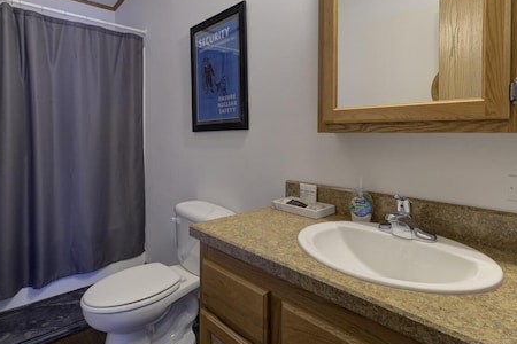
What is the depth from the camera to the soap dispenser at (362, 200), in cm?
104.8
